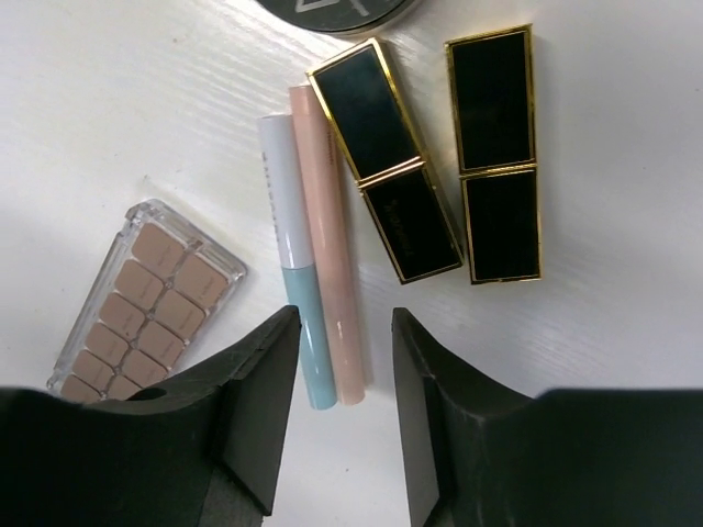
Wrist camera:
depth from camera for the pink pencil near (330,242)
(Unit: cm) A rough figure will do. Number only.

16

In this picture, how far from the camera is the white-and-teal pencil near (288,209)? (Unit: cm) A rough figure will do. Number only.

16

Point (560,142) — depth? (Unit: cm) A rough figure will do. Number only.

14

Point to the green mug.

Not in this picture

